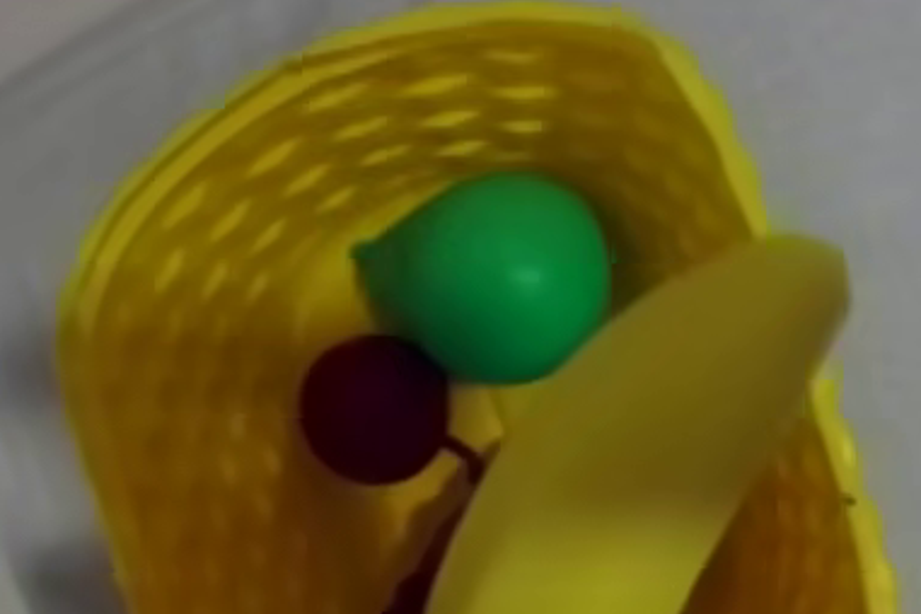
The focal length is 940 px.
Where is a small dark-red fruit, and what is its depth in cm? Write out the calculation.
Pixel: (371, 404)
Edges: (299, 426), (449, 395)
Size in pixels = √((449 − 299)² + (426 − 395)²) = 153 px
Physical size ≈ 5.1 cm
Depth = focal length × physical size / size in pixels = 940 × 5.1 / 153 = 31.3 cm
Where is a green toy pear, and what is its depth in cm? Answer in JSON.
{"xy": [494, 276], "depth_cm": 27.5}
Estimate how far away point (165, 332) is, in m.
0.27
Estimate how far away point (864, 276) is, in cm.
31.2
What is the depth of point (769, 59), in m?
0.31
